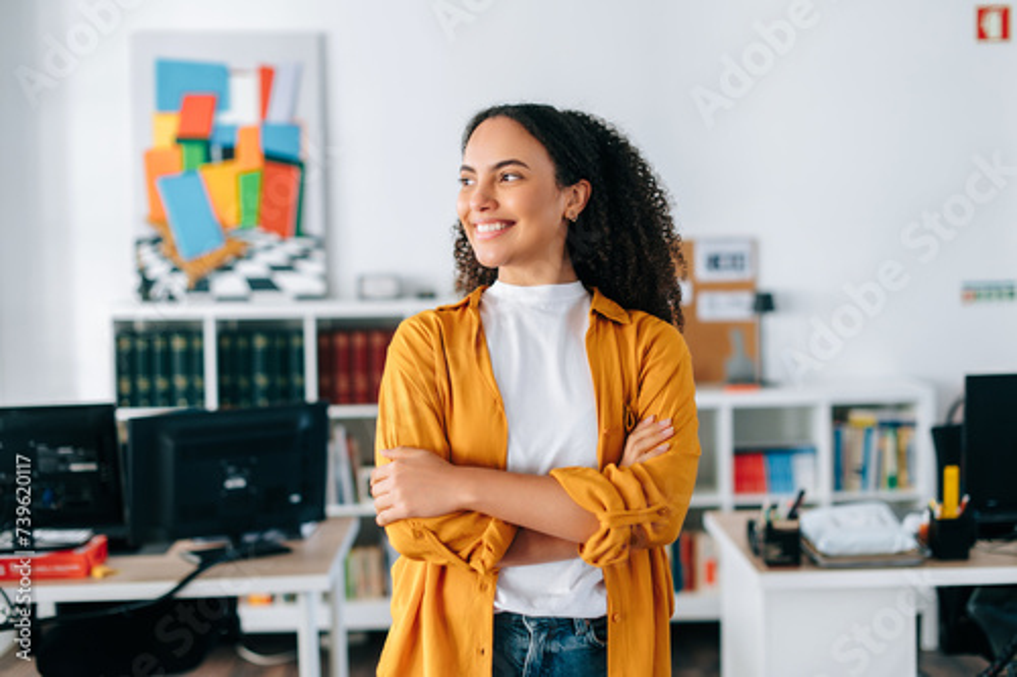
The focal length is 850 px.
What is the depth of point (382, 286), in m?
3.67
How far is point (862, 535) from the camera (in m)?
2.07
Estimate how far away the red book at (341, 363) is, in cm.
357.4
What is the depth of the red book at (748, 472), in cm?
361.7
